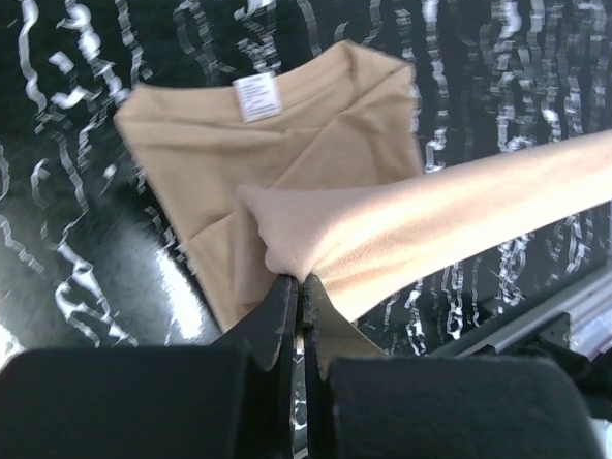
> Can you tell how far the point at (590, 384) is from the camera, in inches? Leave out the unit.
18.2
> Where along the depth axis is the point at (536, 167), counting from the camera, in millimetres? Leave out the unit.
214
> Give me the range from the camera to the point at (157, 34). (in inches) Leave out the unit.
10.3
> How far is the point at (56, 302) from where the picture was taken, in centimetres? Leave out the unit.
25.3
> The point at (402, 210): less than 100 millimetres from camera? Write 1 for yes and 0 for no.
0
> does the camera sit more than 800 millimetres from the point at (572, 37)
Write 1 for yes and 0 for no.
0
